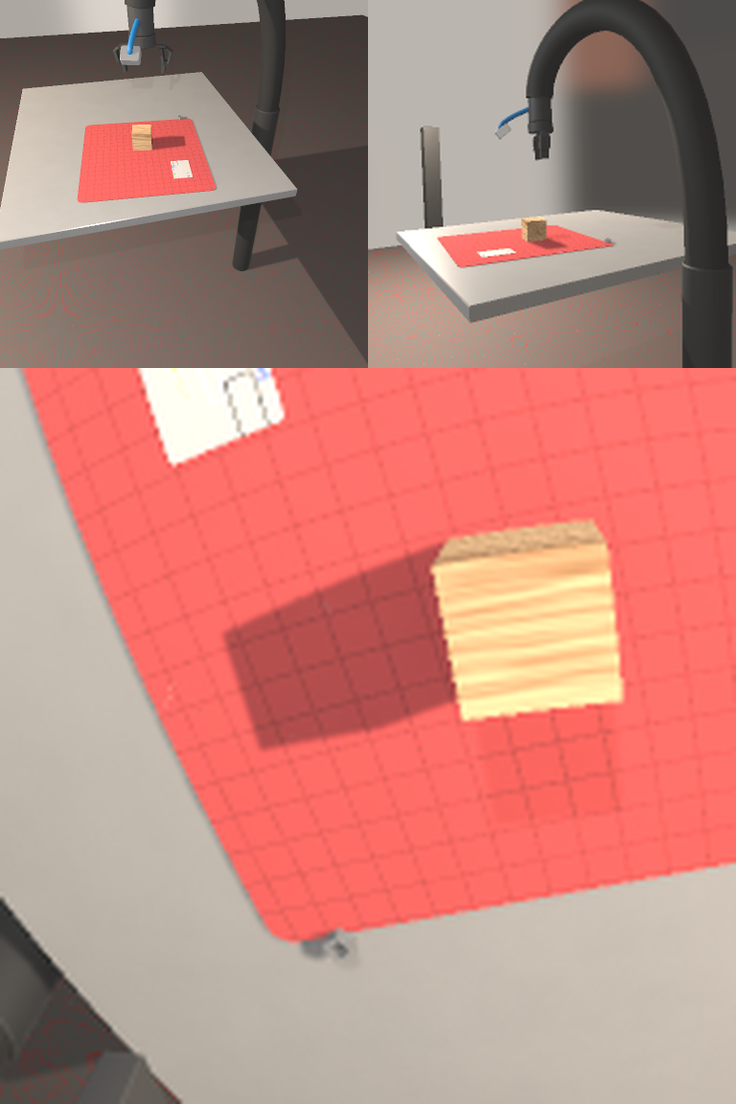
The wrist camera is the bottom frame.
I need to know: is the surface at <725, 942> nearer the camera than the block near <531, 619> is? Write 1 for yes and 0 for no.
0
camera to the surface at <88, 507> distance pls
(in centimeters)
Somewhere near 31.6 cm.
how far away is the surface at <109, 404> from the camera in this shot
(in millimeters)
Around 294 mm.
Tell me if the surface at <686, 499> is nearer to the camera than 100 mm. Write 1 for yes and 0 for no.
0
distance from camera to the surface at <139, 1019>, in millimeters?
465 mm.
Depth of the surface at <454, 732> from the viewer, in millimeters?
Roughly 332 mm from the viewpoint.
